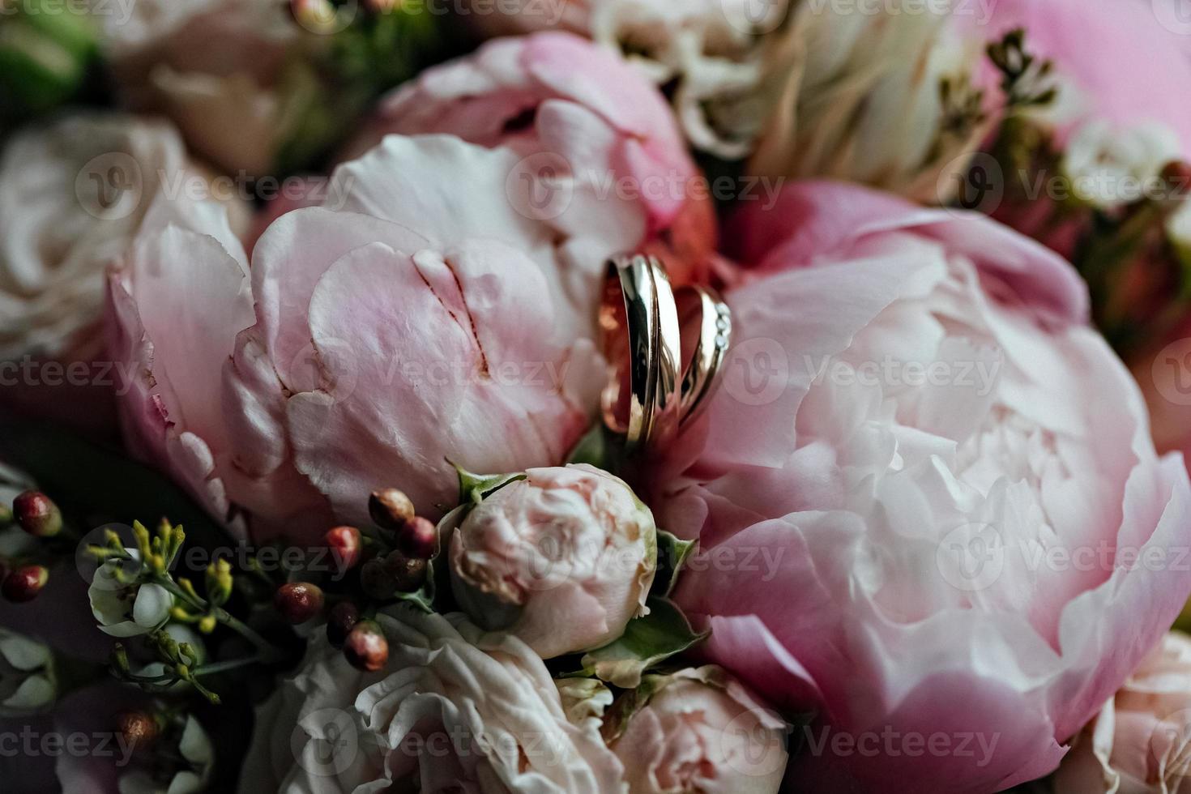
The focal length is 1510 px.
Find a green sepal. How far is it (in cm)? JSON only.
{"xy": [643, 646], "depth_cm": 17.1}
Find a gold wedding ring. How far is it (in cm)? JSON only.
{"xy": [656, 352], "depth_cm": 17.6}
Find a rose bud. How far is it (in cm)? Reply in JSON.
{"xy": [555, 560], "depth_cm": 15.9}
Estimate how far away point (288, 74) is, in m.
0.237
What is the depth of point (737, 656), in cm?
16.8
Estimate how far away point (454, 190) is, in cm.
18.4
